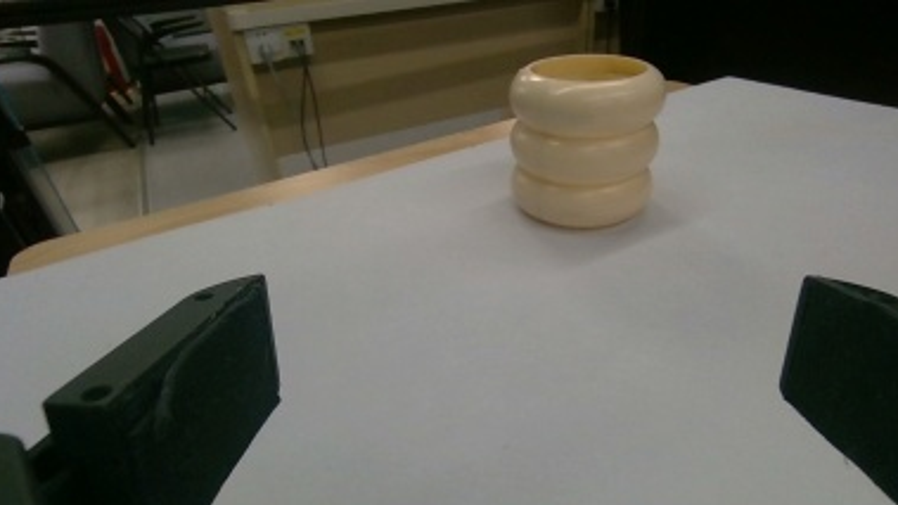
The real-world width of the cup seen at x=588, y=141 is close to 9.8 cm.
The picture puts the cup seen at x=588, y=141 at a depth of 32.7 cm.
